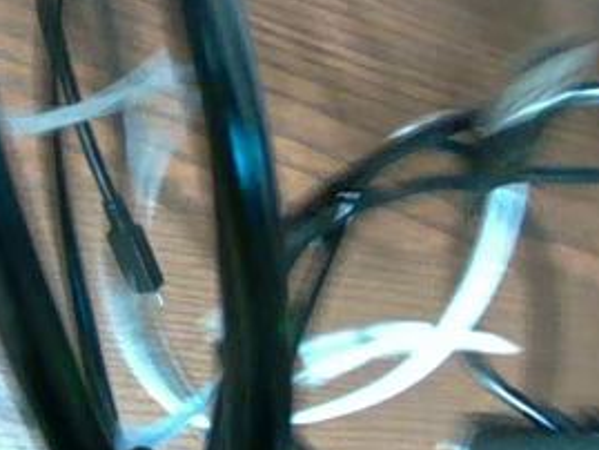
Work out whether point (560,290) or point (119,96) is the more distant one. Answer: Point (560,290)
depth from camera for point (30,130) Answer: Approximately 27.8 centimeters
what depth is point (301,79) at Answer: Approximately 33.7 centimeters
Compute the depth of point (163,312) in camera coordinates. Answer: Approximately 30.8 centimeters
What is the depth value of point (426,292)? Answer: Approximately 37.5 centimeters
please estimate depth for point (103,212) Answer: Approximately 29.3 centimeters
Estimate, in the real 3D scene, the distance from point (301,79) to point (163,312). Answer: Approximately 12.4 centimeters
